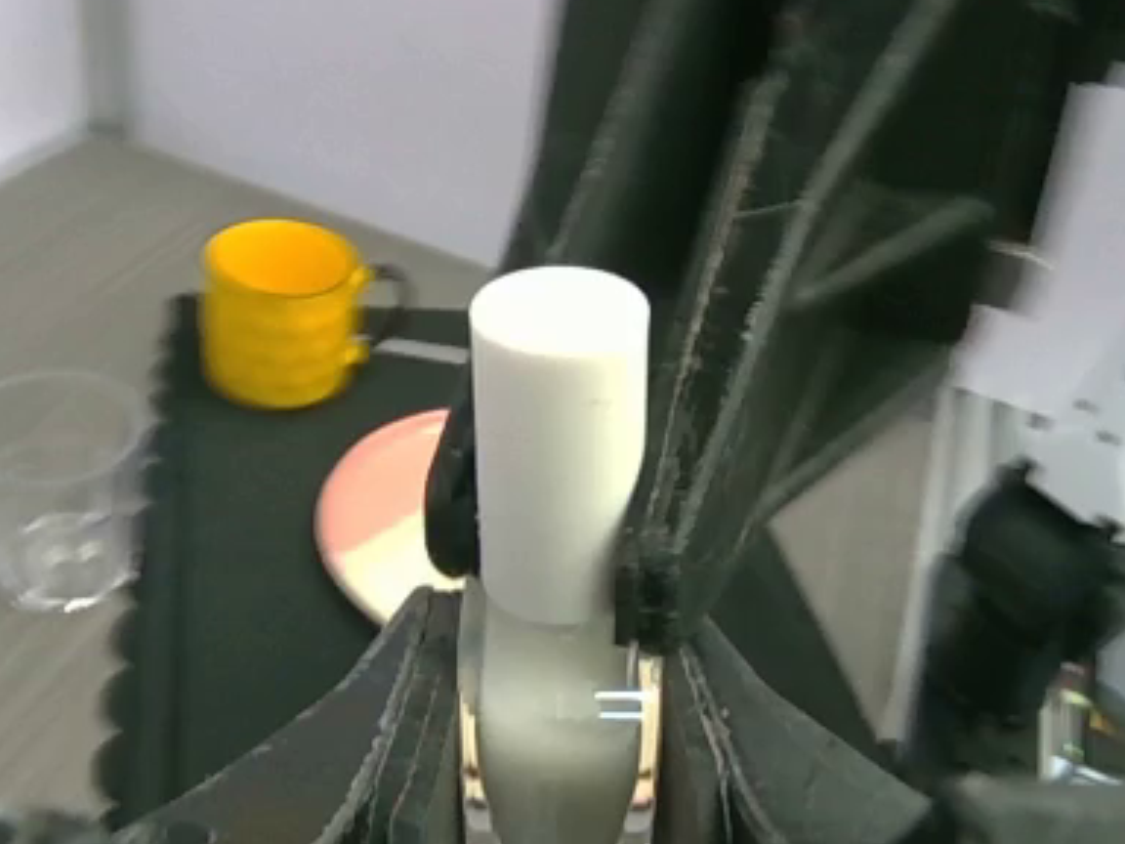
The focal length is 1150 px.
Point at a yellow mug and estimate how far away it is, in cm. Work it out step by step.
Location: (282, 320)
Edges: (306, 224), (306, 405)
Size in the image = 405 - 224 = 181 px
True size ~ 11.0 cm
Depth = focal length * true size / size in the image = 1150 * 11.0 / 181 = 69.9 cm
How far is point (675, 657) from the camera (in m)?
0.117
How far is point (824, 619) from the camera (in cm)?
65.6
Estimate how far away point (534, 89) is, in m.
0.832
